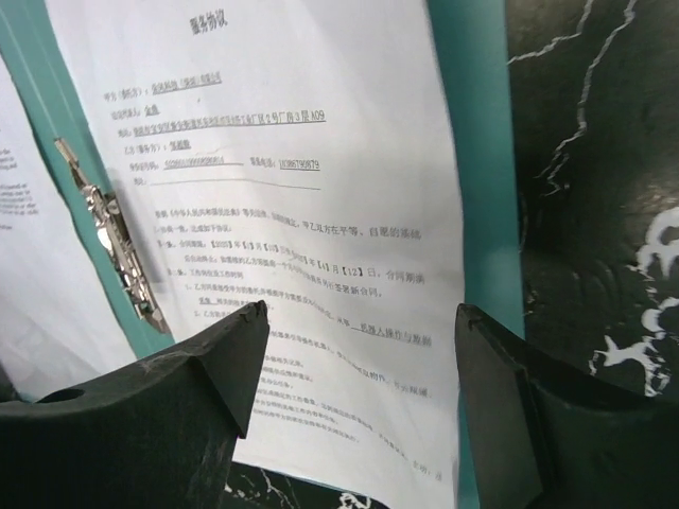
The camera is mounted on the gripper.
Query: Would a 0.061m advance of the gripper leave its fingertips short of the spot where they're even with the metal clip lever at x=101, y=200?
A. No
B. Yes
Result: B
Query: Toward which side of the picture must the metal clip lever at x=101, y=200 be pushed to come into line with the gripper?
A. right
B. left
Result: A
